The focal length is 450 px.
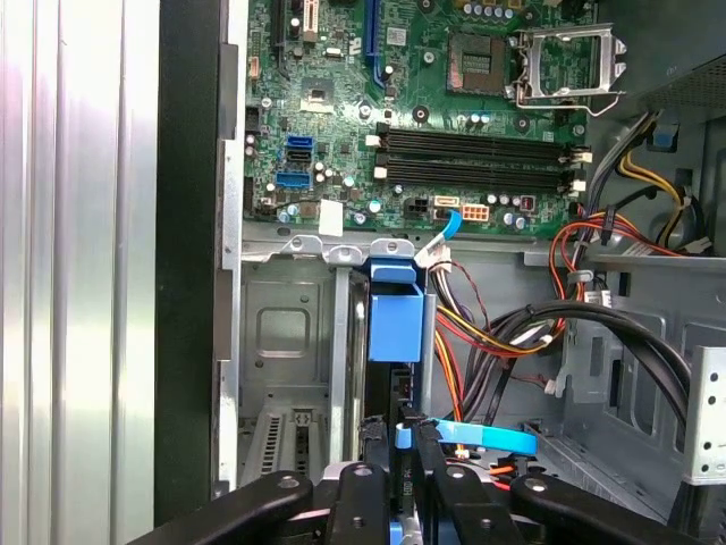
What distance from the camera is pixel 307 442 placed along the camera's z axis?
273 mm

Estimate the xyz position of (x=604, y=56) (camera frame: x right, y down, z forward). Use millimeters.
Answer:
(167, -154, 308)

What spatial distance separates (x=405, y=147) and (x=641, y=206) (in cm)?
20.0

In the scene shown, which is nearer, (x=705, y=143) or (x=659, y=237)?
(x=659, y=237)

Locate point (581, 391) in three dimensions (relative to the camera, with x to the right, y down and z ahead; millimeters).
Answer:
(147, 76, 300)

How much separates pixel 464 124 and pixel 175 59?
8.86 inches

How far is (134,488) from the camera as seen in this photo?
0.324 meters

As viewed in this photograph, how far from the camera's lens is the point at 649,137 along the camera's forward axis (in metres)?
0.352

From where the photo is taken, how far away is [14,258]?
0.304 metres

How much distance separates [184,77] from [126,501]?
1.022 feet

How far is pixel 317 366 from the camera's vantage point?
33.3 centimetres

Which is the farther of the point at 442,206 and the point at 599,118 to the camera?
the point at 599,118

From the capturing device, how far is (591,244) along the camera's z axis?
1.074ft

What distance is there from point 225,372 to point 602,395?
25.8cm

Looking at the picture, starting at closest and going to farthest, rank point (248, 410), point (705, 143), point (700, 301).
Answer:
point (700, 301) < point (248, 410) < point (705, 143)

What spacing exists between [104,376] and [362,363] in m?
0.232

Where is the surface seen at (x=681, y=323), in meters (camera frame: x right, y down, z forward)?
(0.174, 0.024, 0.243)

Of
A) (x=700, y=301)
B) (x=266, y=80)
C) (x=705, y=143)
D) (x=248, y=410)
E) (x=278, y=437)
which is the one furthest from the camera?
(x=705, y=143)

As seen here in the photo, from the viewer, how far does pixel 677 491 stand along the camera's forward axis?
0.724 ft

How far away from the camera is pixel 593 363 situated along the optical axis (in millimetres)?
300

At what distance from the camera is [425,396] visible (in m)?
0.191

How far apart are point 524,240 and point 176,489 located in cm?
28.6

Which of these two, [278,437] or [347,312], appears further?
[278,437]
